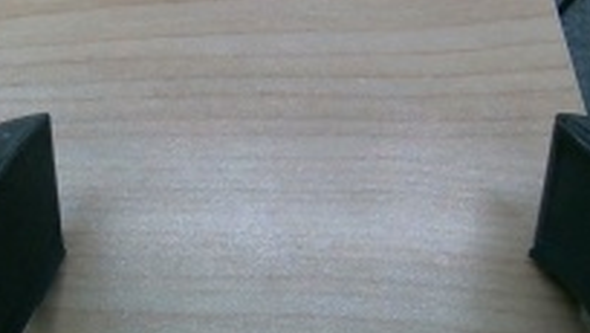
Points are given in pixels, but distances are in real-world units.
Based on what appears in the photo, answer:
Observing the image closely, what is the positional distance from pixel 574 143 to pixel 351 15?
0.055 meters

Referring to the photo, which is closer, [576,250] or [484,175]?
[576,250]

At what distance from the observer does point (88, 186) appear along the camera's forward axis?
106 millimetres

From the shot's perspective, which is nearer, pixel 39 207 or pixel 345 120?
pixel 39 207

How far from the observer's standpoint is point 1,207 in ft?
0.231

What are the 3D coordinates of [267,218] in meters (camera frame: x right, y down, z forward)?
(-0.005, 0.009, 0.106)

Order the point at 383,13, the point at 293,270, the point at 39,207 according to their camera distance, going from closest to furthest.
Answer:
the point at 39,207 → the point at 293,270 → the point at 383,13

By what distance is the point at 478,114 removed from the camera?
11.7cm

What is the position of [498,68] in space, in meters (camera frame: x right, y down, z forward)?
(0.038, -0.019, 0.121)

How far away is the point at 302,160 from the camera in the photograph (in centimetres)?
11.1

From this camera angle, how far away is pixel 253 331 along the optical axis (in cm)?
9.9

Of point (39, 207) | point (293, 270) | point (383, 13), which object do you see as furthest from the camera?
point (383, 13)

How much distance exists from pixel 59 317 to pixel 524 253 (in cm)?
7.5

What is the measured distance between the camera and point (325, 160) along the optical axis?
4.37 inches

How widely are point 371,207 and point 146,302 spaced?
1.57 inches

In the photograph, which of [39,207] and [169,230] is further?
[169,230]

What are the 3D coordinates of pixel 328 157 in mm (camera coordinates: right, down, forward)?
(6, -2, 111)

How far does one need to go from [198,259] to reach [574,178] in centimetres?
5.6

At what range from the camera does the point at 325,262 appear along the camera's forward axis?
0.104 meters

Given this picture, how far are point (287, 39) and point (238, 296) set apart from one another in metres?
0.050

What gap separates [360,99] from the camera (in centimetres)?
11.6

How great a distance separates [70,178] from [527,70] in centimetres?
8.6

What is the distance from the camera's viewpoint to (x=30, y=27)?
11.8 centimetres
